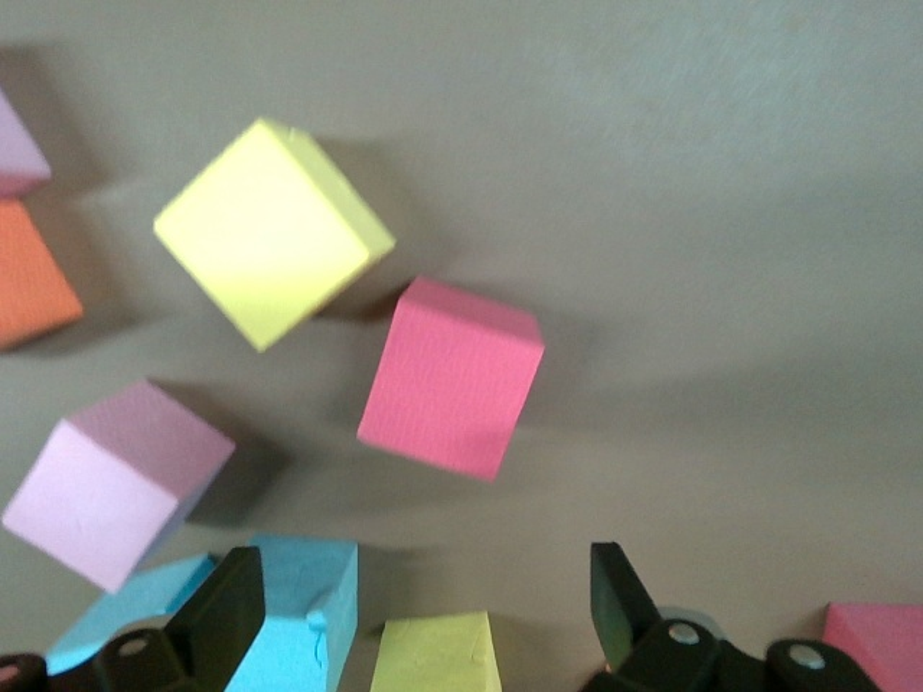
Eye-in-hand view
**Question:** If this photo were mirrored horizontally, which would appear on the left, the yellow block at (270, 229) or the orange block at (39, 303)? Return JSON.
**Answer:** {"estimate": "the yellow block"}

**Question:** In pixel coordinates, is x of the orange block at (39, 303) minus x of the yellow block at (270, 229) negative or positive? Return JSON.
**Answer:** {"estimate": "negative"}

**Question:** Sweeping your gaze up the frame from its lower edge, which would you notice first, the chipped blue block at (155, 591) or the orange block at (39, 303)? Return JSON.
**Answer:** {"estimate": "the chipped blue block"}

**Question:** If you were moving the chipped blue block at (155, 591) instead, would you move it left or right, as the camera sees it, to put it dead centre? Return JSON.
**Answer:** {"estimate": "right"}

